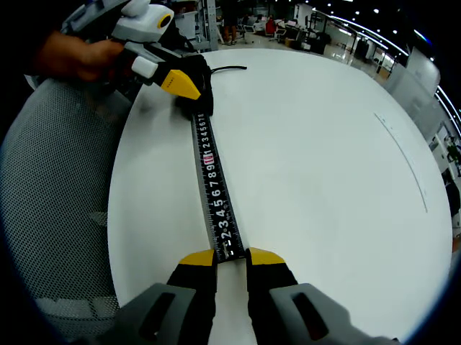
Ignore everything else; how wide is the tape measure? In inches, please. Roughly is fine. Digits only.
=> 1
